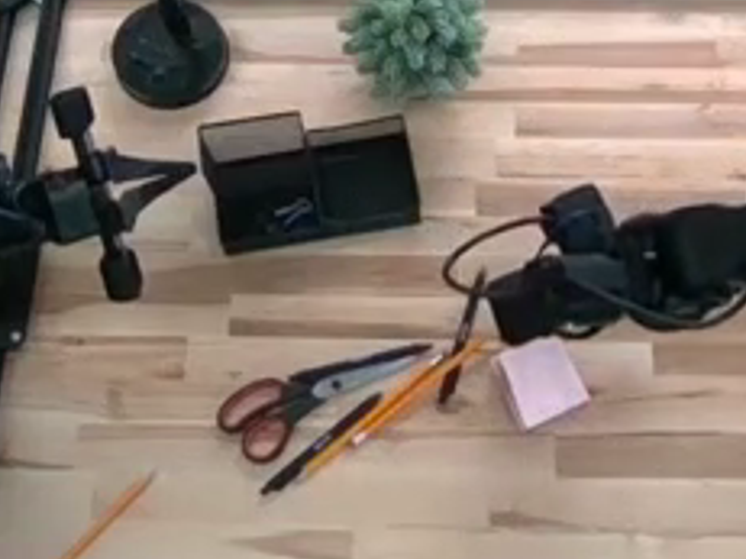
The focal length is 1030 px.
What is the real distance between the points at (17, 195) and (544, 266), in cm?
43.7
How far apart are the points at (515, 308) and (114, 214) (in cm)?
35.5
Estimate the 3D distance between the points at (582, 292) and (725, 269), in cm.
10.8
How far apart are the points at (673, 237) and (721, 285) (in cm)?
5.1
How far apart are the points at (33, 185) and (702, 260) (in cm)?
52.0
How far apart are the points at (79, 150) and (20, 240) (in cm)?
8.9
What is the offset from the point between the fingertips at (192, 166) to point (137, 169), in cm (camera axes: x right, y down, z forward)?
-4.2, 0.2, -2.5
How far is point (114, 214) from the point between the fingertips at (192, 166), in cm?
7.9
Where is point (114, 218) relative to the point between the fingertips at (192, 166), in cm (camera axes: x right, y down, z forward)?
-6.0, 4.4, -3.3
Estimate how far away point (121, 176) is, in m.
0.88
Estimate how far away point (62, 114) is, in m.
0.85
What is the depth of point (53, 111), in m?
0.86
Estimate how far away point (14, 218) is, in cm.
85.5
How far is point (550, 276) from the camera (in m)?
0.81
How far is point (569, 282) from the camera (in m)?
0.78
